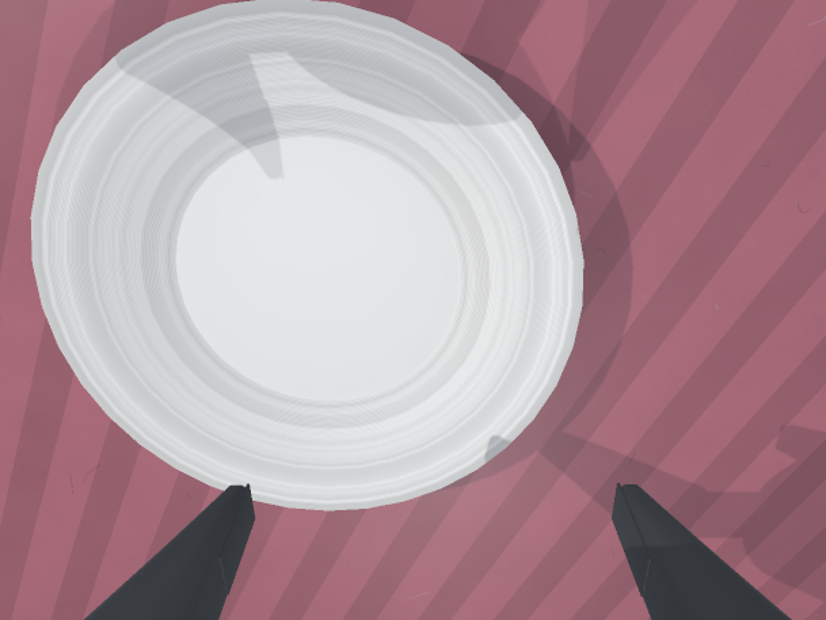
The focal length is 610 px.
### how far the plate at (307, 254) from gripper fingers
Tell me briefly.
About 10.1 cm from the plate.

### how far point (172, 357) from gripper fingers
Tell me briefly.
About 12.4 cm from point (172, 357).

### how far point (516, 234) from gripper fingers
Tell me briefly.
About 9.0 cm from point (516, 234).

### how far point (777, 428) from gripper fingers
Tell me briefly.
About 17.1 cm from point (777, 428).

